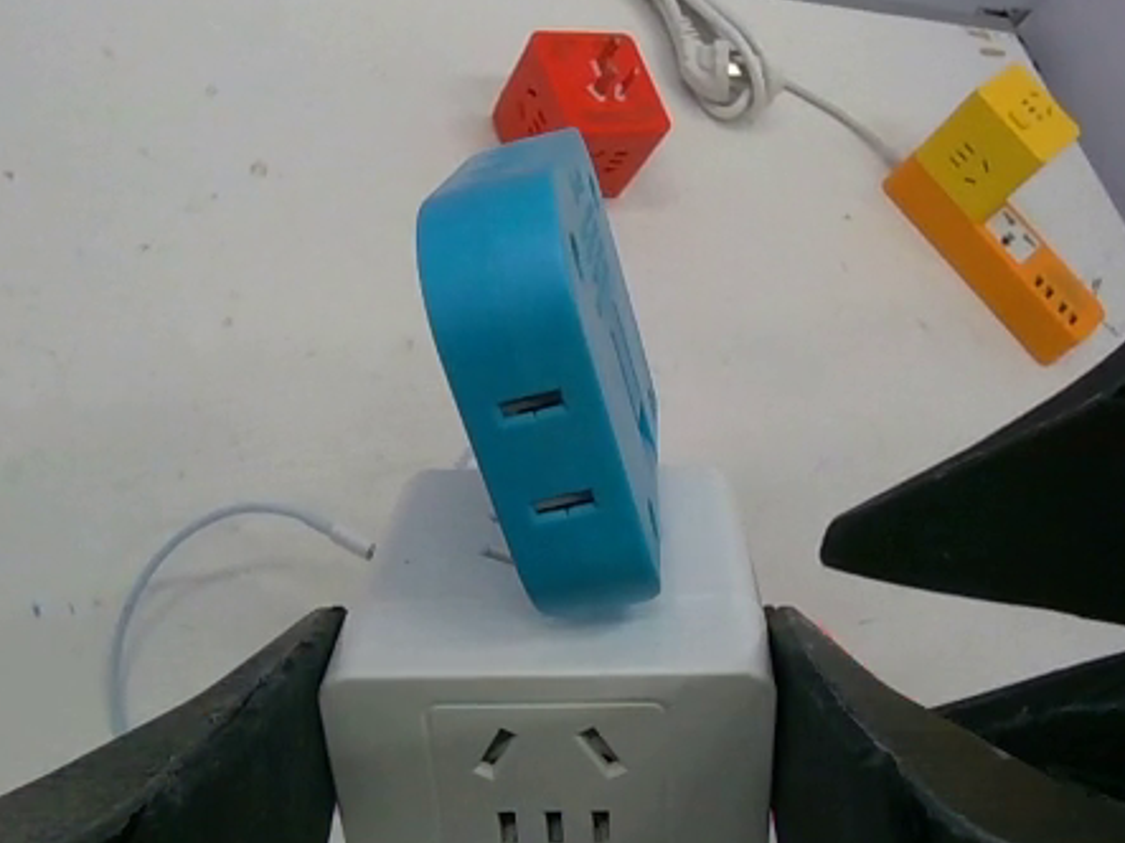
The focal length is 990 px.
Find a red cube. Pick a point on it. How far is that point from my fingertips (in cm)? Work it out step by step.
Where the fingertips would meet: pixel (560, 624), depth ≈ 14.8 cm
Red cube: pixel (585, 82), depth ≈ 46.8 cm
Ahead = object depth − fingertip depth = 46.8 − 14.8 = 32.0 cm
Right of the fingertips ≈ -0.6 cm
Down from the fingertips ≈ -20.3 cm
Total distance = √(ahead² + right² + down²) = √(32.0² + (-0.6)² + (-20.3)²) = 37.9 cm
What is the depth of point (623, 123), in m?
0.469
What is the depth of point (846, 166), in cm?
62.9
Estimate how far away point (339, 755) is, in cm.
12.5
